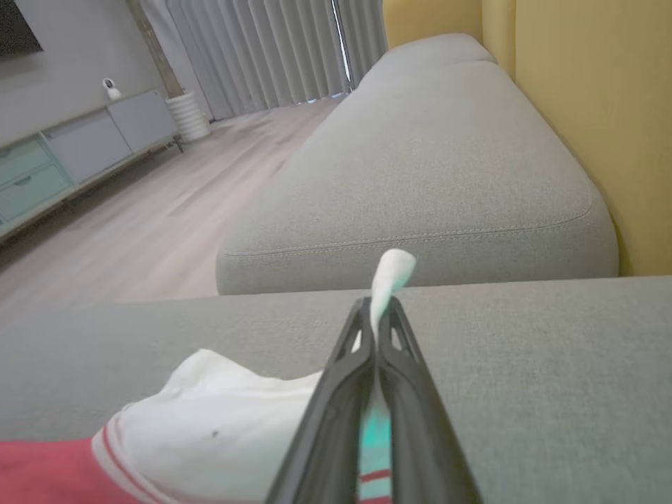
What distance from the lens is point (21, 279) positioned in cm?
164.8

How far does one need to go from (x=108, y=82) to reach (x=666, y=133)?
3.353 meters

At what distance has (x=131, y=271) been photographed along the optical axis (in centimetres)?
137.9

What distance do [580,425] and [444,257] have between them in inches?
10.57

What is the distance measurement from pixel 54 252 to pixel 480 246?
212.0 centimetres

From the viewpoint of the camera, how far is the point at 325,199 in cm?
51.2

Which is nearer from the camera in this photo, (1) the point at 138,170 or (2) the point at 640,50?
(2) the point at 640,50

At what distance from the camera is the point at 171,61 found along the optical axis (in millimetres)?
3414

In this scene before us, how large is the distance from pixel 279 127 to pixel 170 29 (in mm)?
1670

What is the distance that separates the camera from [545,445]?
0.468 ft

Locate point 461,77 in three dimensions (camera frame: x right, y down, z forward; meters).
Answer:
(0.355, -0.493, 0.977)

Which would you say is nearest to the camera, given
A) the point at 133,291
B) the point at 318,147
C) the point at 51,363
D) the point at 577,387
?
the point at 577,387

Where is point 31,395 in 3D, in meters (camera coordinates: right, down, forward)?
(-0.256, 0.120, 0.298)

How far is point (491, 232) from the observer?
0.387 metres

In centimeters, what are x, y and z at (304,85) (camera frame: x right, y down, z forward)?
(-28.8, -159.2, 349.3)

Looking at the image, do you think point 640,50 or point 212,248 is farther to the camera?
point 212,248

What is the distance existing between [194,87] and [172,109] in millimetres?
784

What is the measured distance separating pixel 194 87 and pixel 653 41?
4.067 metres

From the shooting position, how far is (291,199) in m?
0.545

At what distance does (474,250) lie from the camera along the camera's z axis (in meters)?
0.391

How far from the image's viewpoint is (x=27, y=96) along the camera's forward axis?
2.274m

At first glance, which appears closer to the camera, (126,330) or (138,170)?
(126,330)

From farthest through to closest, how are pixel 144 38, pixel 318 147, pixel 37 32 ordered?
pixel 144 38, pixel 37 32, pixel 318 147
